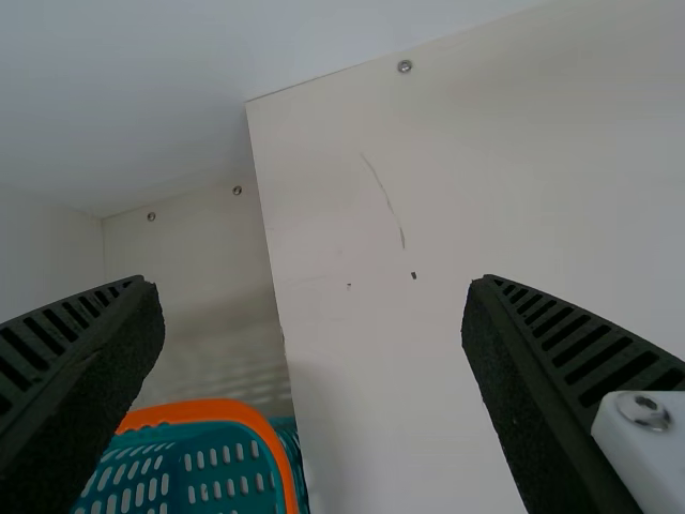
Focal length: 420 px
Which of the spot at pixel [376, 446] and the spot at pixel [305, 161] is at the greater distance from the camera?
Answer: the spot at pixel [305, 161]
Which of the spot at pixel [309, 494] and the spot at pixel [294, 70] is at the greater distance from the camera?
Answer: the spot at pixel [294, 70]
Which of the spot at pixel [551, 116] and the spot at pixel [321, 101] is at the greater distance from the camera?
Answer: the spot at pixel [321, 101]
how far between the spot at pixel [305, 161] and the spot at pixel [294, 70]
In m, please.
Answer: 0.094m
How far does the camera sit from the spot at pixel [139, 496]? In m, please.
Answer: 0.388m
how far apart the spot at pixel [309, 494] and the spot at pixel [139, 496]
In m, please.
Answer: 0.172m
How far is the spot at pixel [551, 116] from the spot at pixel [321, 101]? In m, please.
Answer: 0.221m
